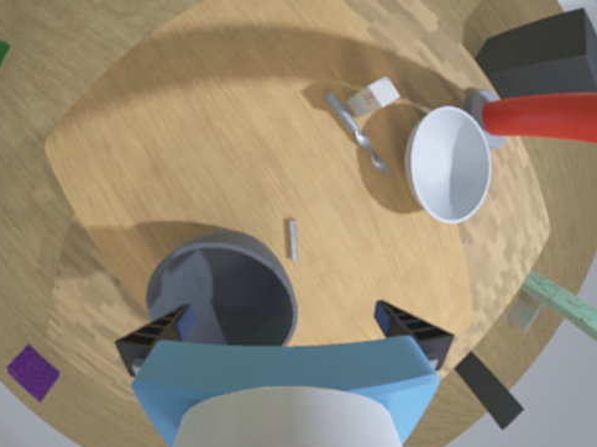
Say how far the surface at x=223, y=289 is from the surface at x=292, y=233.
11 centimetres

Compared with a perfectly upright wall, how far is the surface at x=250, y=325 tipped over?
13 degrees

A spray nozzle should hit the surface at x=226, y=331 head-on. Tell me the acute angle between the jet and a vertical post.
78 degrees

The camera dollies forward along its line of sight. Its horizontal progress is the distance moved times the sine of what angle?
16 degrees

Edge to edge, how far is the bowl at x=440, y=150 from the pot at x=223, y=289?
15 centimetres

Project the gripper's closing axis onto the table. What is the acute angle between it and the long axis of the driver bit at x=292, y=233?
87 degrees

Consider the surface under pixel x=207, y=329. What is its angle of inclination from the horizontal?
79 degrees

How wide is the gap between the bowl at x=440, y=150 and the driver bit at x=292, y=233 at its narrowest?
13 centimetres

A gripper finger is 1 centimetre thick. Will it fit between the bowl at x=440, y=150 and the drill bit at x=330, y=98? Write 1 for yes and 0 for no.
1

